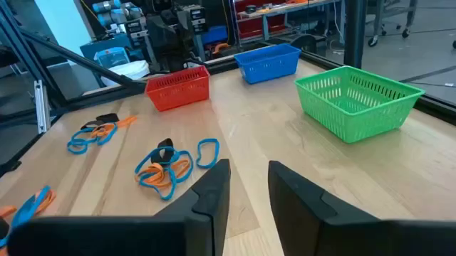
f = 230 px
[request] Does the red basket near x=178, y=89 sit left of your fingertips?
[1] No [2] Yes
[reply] 2
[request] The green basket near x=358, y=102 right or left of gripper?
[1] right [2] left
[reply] 1
